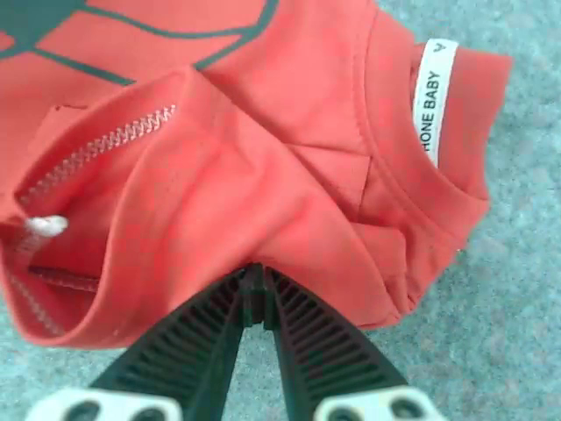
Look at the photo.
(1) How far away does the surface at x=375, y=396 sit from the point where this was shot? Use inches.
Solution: Roughly 3.0 inches
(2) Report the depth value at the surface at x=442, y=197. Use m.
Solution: Roughly 0.131 meters
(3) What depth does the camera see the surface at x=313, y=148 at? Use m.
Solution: Roughly 0.135 meters
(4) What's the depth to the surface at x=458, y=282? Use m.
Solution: Roughly 0.162 meters
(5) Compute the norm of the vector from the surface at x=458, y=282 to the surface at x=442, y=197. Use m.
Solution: Roughly 0.050 meters
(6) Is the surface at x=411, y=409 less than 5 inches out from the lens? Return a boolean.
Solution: True
